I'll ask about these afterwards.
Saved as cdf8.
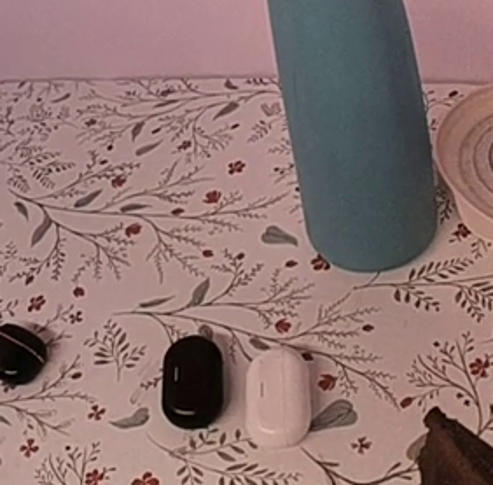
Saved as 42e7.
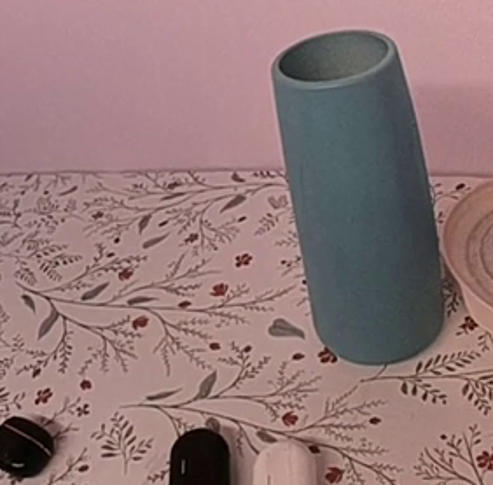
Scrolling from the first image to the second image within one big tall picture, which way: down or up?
up
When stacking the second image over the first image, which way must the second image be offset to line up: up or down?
up
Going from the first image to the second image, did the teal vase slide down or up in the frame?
down
